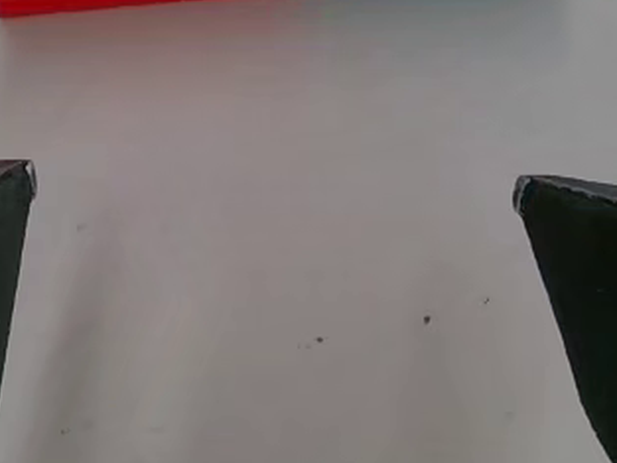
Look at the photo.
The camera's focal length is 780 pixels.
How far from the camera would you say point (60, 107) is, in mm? 162 millimetres or so.
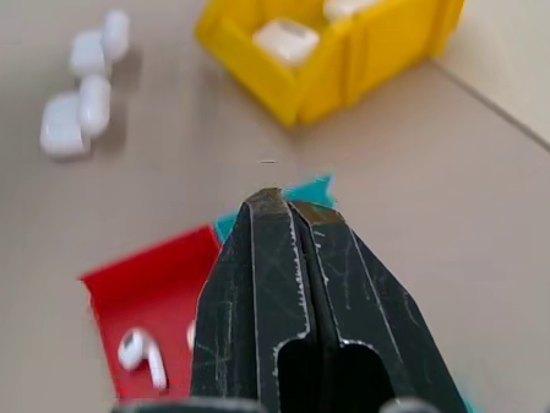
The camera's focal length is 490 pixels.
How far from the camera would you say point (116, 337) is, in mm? 243 millimetres or so.
